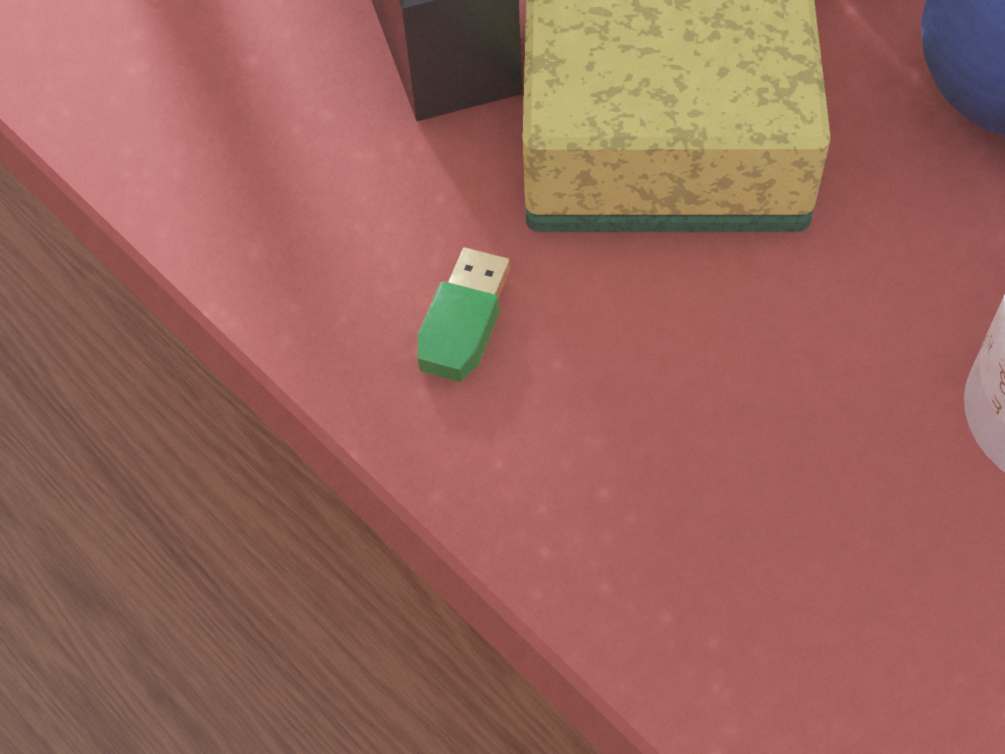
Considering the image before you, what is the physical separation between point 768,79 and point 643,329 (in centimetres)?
6.6

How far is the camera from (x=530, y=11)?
1.163 ft

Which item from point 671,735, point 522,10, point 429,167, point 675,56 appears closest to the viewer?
point 671,735

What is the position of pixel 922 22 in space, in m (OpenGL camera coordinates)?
(0.104, 0.088, -0.358)

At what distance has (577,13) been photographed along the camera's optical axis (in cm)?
35.2

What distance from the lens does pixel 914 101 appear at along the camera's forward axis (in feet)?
1.242

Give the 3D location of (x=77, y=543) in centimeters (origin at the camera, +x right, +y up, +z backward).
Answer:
(-30.1, -11.8, -102.0)

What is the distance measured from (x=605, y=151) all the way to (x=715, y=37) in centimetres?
4.3

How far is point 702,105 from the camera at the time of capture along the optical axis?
0.335 m

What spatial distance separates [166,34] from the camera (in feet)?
1.316

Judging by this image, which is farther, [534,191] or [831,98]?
[831,98]

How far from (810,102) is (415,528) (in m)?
0.134

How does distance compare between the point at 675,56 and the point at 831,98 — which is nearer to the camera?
the point at 675,56

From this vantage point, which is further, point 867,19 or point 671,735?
point 867,19

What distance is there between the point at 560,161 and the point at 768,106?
50mm

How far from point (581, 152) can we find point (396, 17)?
65 mm

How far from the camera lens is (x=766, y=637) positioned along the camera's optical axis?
0.303 meters

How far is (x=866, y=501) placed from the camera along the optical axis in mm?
319

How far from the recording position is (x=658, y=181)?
34.1 cm

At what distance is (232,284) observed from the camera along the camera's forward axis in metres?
0.356

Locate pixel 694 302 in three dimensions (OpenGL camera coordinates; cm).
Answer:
(4.6, 1.8, -34.8)

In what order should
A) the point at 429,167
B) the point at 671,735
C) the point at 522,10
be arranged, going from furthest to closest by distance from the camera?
1. the point at 522,10
2. the point at 429,167
3. the point at 671,735

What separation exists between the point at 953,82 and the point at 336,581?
0.719 metres
